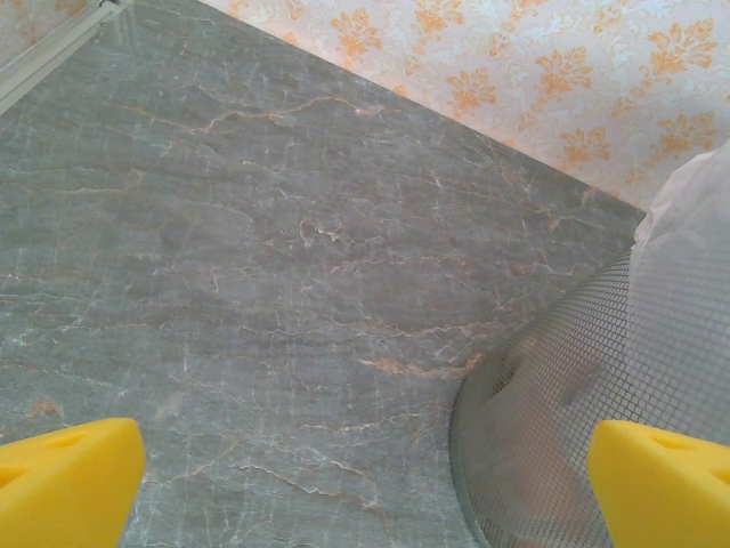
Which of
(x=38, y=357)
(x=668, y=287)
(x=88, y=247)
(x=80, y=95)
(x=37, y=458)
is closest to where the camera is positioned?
(x=37, y=458)

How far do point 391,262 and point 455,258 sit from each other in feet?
0.218

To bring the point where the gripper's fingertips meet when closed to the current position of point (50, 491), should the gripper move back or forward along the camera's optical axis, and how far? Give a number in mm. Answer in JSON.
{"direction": "back", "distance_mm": 26}

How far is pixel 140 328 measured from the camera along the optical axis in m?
0.326

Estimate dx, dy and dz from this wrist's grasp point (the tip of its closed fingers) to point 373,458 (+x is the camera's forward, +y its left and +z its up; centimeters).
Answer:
(23.5, -0.9, -10.0)

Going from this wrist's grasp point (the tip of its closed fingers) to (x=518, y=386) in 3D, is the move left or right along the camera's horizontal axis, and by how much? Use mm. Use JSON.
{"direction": "right", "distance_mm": 100}

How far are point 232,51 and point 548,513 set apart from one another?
0.496m

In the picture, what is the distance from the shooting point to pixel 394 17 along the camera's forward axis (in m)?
0.458

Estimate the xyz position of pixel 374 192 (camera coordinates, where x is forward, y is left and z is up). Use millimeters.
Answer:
(440, -15, 81)

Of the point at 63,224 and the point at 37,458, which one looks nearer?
the point at 37,458

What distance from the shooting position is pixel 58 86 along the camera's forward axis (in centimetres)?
39.9

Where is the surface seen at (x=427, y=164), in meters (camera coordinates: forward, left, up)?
(0.476, -0.072, 0.117)

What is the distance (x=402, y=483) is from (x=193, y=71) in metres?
0.427

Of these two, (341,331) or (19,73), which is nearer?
(341,331)

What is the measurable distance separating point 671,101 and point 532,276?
21.8 cm

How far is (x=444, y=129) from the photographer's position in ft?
1.669

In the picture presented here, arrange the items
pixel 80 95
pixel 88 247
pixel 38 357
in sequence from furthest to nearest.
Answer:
pixel 80 95
pixel 88 247
pixel 38 357

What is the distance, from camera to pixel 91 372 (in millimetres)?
305

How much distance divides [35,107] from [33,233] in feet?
0.417

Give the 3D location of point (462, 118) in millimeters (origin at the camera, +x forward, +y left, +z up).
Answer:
(520, -120, 182)

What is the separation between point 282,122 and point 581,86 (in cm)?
30.5

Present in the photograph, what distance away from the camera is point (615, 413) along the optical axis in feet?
0.625

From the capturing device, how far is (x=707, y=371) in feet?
0.481

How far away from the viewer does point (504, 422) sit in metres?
0.286

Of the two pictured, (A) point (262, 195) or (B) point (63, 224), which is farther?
(A) point (262, 195)

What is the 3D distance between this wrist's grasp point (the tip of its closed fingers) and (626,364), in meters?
0.148

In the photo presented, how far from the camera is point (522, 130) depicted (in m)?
0.512
